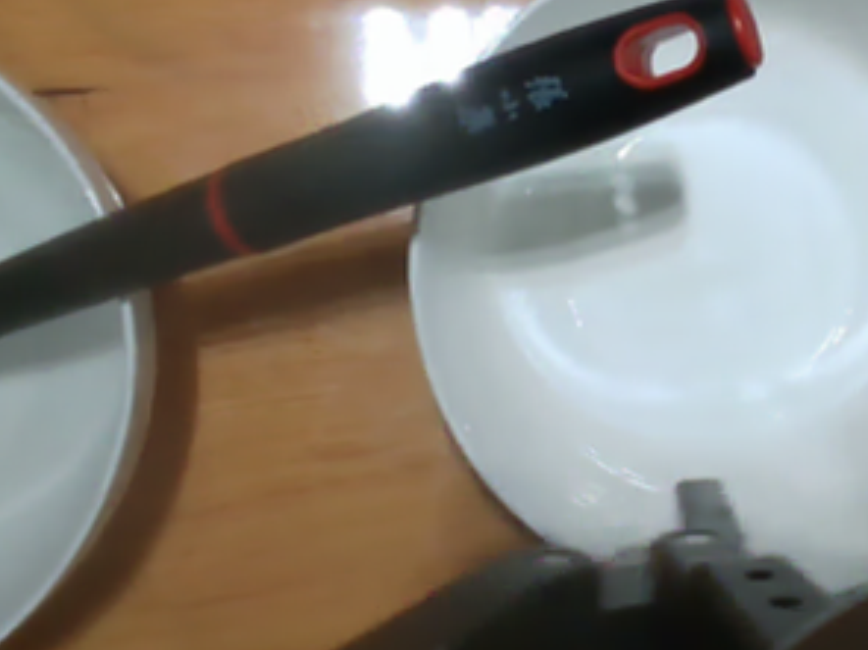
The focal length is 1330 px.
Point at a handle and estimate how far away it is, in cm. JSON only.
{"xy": [563, 92], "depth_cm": 27.7}
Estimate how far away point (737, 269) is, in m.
0.422
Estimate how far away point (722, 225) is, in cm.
42.3
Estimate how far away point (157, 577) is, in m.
0.411
